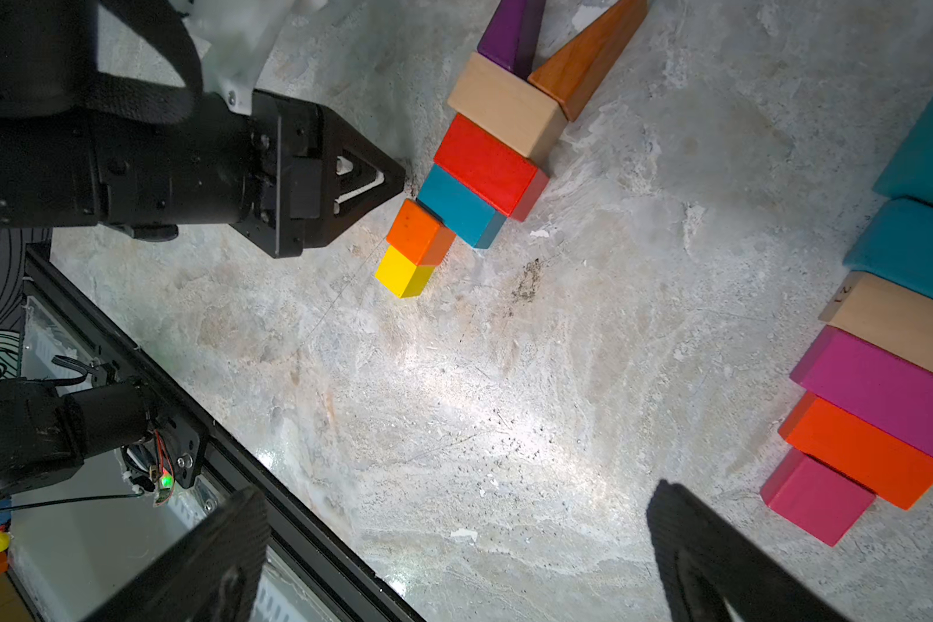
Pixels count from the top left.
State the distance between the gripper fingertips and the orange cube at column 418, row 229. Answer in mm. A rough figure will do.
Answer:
180 mm
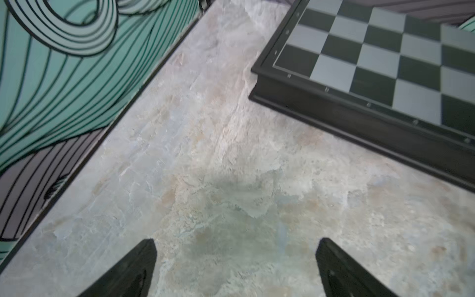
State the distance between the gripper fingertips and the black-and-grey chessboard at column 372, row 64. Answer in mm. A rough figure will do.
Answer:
221 mm
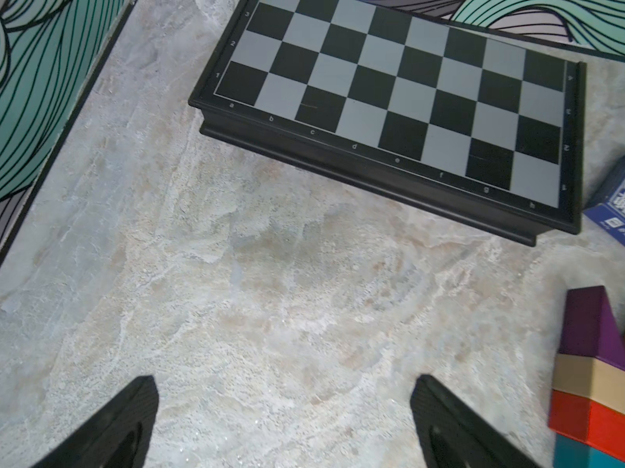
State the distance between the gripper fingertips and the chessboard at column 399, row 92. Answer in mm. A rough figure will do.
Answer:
267 mm
